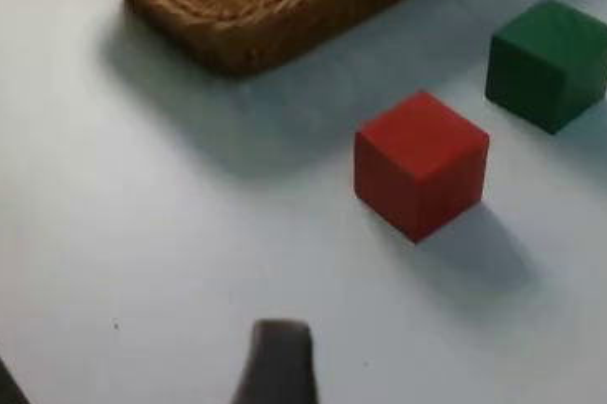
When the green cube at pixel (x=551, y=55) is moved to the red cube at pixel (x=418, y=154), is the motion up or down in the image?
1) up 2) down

2

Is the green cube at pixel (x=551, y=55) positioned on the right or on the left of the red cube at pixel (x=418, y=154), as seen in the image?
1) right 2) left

1

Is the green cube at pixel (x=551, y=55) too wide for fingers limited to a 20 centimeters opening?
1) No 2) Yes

1

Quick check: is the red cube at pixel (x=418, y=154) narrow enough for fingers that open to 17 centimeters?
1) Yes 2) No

1

